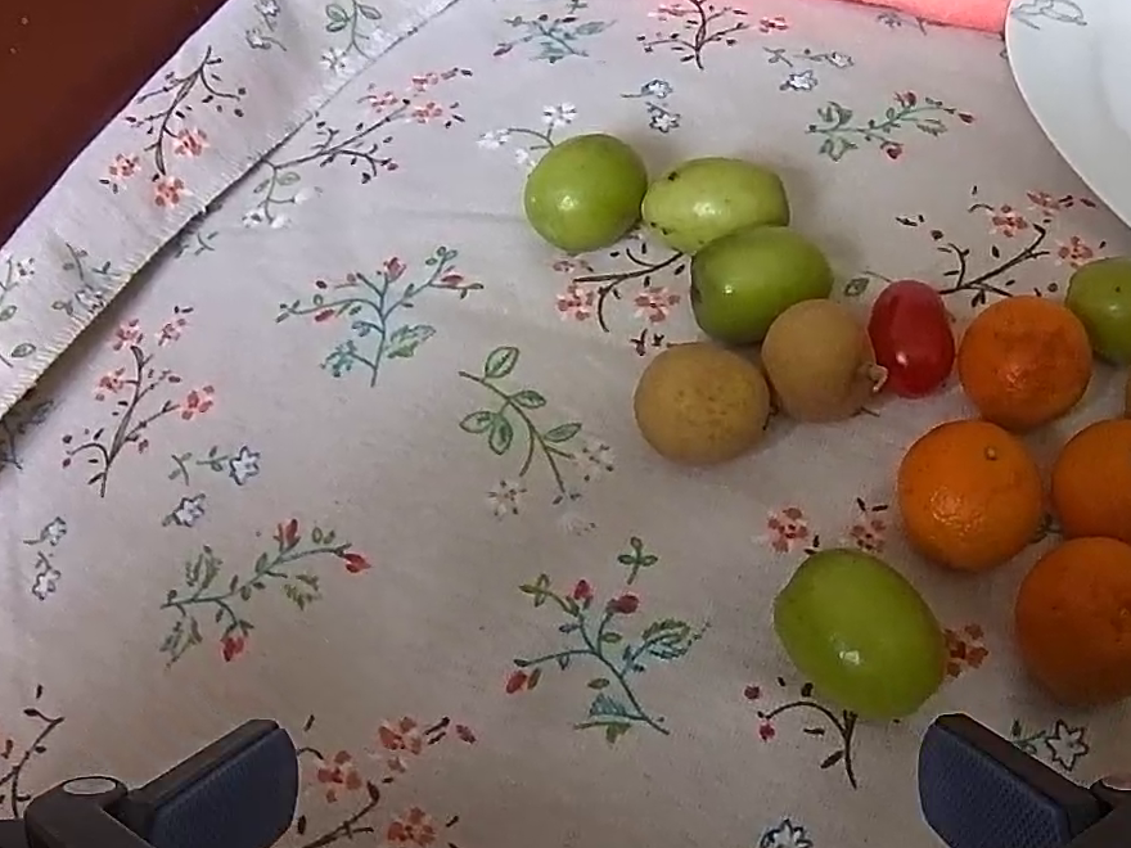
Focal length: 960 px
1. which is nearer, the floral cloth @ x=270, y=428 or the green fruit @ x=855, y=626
green fruit
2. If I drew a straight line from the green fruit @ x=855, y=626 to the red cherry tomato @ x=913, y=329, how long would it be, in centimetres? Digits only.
7.8
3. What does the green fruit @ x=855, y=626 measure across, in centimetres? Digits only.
2.7
